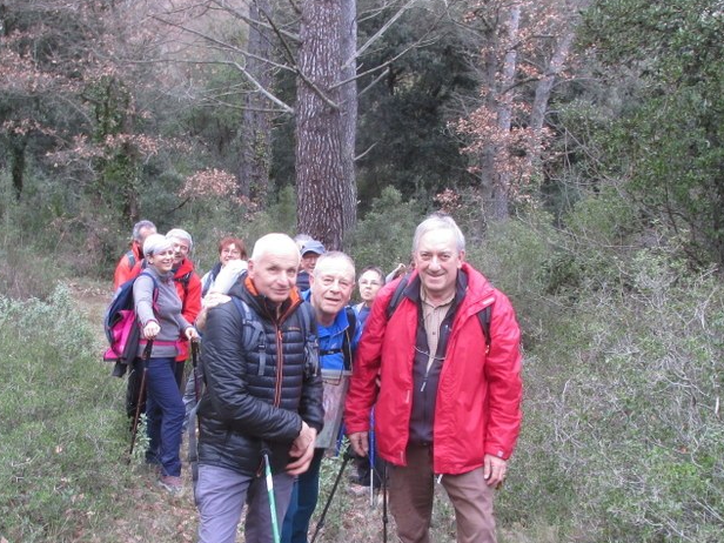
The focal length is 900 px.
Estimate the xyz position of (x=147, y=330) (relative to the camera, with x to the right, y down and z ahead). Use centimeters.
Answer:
(-146, 41, 621)

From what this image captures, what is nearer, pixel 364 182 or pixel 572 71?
pixel 572 71

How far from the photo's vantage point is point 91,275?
18048 millimetres

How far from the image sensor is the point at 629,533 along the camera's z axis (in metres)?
4.27

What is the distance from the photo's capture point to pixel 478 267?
37.3 ft

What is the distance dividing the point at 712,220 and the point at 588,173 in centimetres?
342

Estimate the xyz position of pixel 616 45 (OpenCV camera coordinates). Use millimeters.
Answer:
(2285, -2023, 8134)

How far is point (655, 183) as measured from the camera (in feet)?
25.8

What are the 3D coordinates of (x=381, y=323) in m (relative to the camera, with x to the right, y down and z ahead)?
(0.10, 0.26, 4.45)

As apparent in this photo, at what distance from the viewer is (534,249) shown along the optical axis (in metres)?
10.7

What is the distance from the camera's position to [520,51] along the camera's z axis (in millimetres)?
19206

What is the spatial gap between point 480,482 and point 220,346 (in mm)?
1369

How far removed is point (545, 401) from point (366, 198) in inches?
781

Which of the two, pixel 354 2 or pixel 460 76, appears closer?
pixel 354 2

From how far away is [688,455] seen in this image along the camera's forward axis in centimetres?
451

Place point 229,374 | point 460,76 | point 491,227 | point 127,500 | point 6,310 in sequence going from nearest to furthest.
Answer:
point 229,374 → point 127,500 → point 6,310 → point 491,227 → point 460,76

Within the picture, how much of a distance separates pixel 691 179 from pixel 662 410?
2.98 metres

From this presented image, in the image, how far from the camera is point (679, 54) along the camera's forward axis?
24.4 ft

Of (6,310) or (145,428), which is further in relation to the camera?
(6,310)

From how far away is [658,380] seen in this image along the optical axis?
4.97 m

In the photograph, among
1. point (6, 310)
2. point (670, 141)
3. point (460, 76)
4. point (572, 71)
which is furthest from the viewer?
point (460, 76)

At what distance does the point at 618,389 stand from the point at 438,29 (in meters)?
14.8

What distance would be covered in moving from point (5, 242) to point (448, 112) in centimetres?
1203
